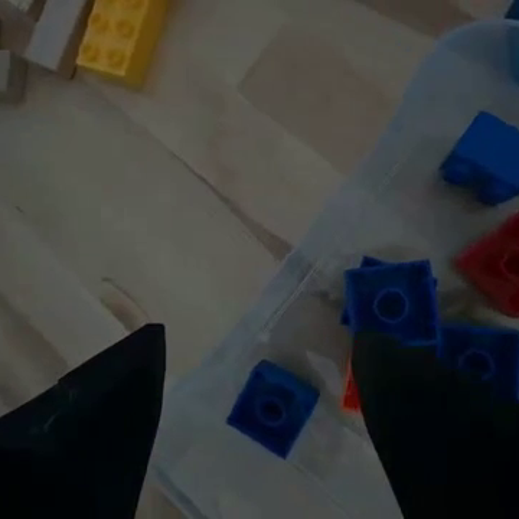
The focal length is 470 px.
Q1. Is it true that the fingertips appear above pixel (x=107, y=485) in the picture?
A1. Yes.

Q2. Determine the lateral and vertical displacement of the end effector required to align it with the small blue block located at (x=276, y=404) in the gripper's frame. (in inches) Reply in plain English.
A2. Roughly 0.6 inches right and 3.3 inches down.

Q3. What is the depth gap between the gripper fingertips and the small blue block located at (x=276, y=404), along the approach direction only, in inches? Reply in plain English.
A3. The small blue block located at (x=276, y=404): 3.4 inches.

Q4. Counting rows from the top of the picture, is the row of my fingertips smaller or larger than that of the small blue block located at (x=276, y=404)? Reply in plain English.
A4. The row number is smaller for the fingertips.

